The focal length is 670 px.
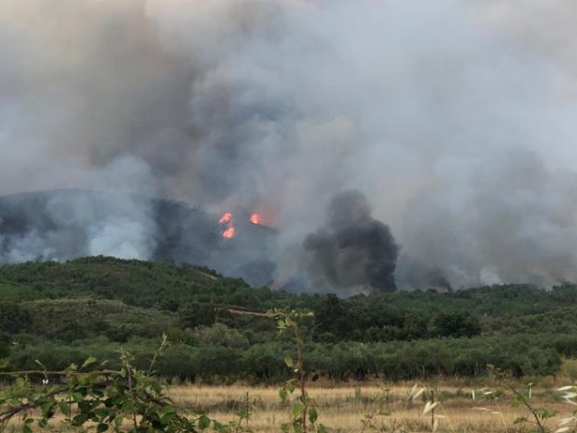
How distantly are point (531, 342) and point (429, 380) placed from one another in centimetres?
2029

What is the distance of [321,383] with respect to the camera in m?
48.0

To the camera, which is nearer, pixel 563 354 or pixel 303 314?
pixel 303 314

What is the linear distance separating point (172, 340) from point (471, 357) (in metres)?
50.2

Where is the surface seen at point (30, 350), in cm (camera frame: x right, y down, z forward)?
(-2144, 1121, 5617)

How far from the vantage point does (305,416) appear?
326 cm

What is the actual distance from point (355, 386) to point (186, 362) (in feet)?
44.8

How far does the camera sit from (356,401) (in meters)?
31.8

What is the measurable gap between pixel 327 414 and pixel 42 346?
45.8m

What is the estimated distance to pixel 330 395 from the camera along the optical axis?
1416 inches

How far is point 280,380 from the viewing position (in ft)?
159

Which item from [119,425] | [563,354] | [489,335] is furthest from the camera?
[489,335]

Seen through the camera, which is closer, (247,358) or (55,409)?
(55,409)

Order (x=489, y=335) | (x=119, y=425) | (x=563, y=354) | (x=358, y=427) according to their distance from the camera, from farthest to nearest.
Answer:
(x=489, y=335) > (x=563, y=354) > (x=358, y=427) > (x=119, y=425)

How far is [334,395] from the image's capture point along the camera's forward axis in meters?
36.8

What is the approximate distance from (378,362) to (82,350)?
23.5 metres

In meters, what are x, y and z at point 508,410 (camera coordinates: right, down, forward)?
(8.22, 7.29, 25.04)

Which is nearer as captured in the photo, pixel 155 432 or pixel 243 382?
pixel 155 432

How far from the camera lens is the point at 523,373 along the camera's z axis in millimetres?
46779

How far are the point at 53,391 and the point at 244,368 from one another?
4963 centimetres

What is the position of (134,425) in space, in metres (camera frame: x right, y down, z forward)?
(-0.70, 0.96, 3.10)

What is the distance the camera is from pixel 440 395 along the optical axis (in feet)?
112

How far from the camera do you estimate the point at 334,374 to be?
5288 centimetres
